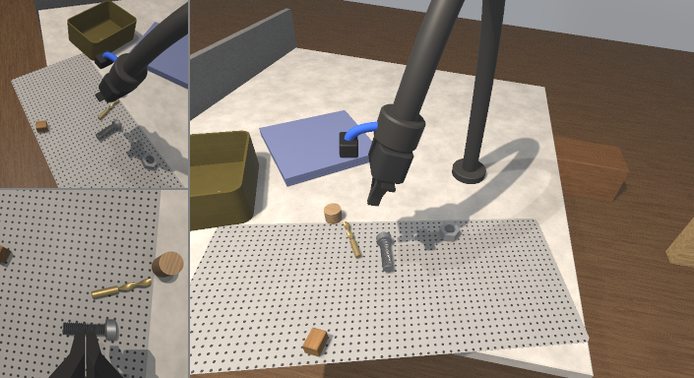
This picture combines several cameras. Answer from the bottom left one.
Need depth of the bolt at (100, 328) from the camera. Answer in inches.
Approximately 9 in.
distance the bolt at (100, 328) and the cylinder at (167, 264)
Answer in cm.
Approximately 14 cm.
